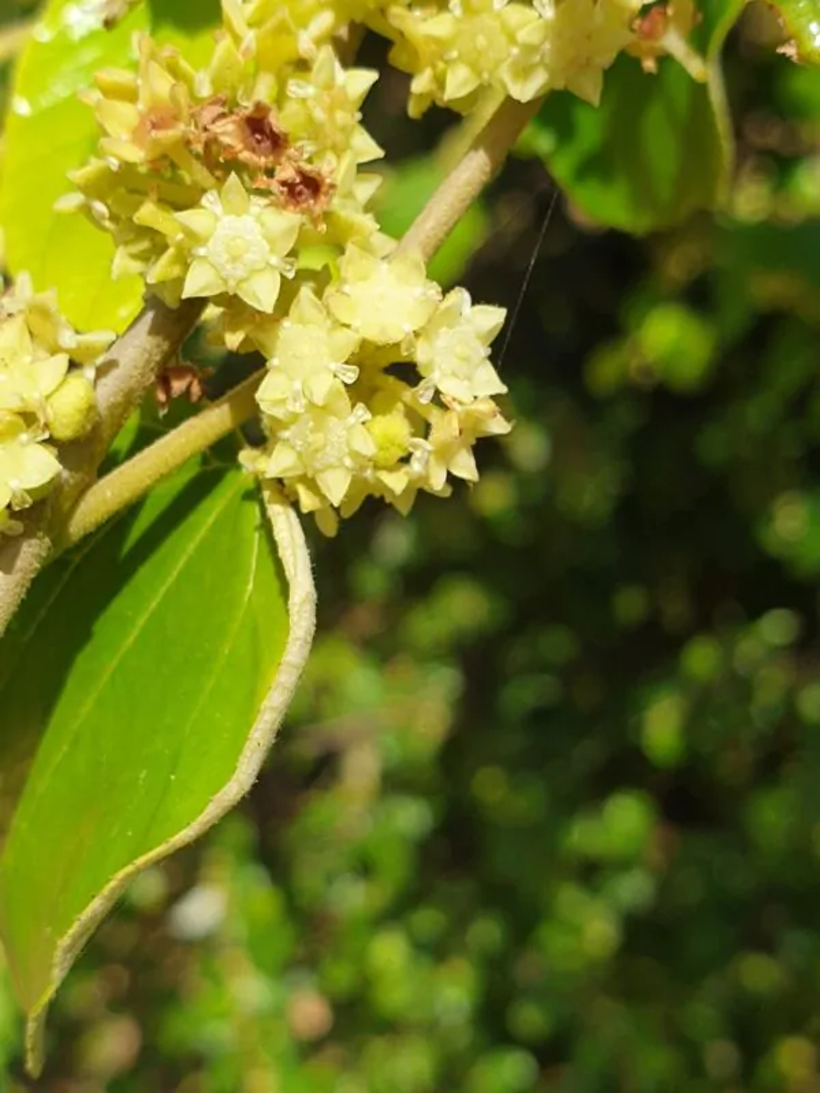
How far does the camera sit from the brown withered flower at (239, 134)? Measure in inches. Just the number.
4.0
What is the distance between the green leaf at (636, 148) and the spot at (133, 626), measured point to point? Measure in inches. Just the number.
2.3
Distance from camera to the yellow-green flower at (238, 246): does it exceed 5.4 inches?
no
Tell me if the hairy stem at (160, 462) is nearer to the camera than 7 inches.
yes
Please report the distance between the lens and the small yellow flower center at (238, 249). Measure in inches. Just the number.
3.9
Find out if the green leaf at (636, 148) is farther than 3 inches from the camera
yes
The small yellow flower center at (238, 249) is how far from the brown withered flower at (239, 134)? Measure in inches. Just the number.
0.3
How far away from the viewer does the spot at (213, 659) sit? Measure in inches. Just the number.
4.2
